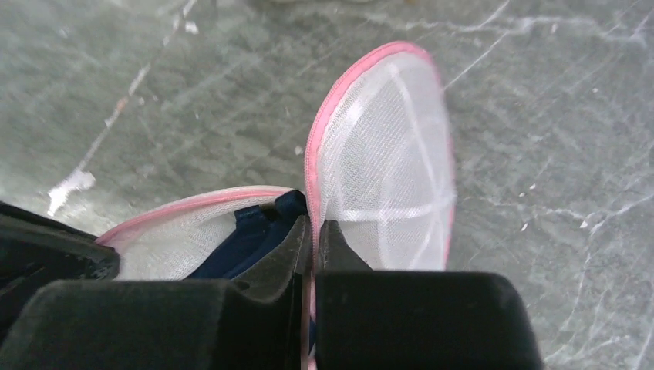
Of point [369, 178] and point [567, 204], the camera is farther from point [567, 204].
As for point [314, 91] and point [549, 315], the farther away is point [549, 315].
The distance from the camera to point [483, 153] comes out to 298 mm.
The vector from point [567, 204] to point [480, 30] has a length of 190 mm.
The distance from the camera to point [60, 166] is 215 mm.
